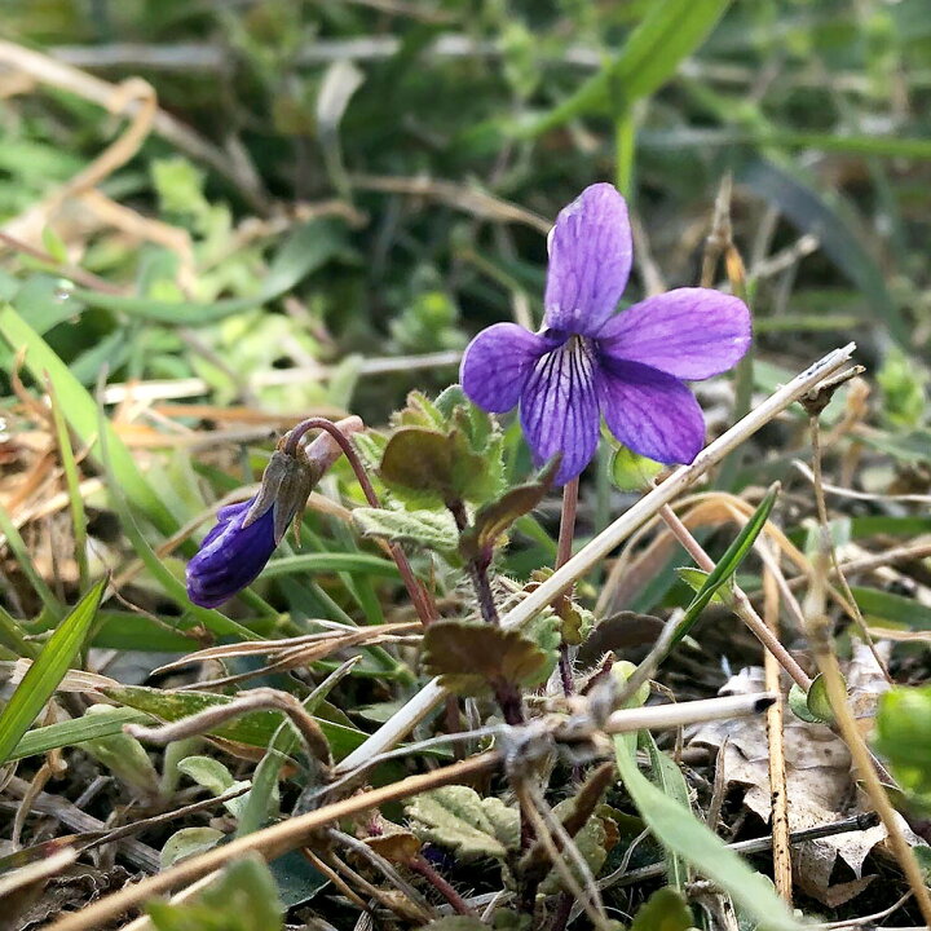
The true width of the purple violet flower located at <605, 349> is 0.02 meters.
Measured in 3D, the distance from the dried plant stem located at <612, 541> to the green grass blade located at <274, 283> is 0.09 meters.
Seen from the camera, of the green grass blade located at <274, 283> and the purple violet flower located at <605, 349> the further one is the green grass blade.
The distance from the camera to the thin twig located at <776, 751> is 0.12 meters.
